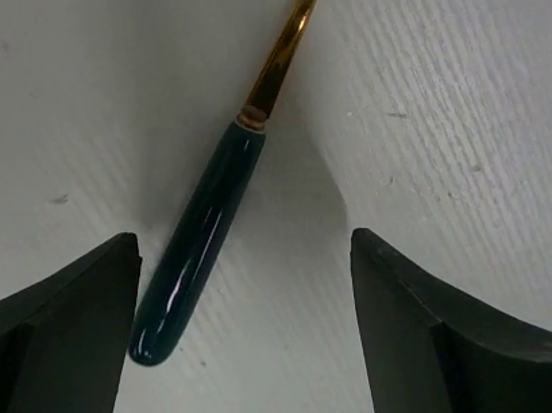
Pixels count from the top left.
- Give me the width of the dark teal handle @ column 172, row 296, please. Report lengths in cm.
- about 1.4 centimeters
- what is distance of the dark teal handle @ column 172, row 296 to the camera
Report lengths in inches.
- about 6.3 inches
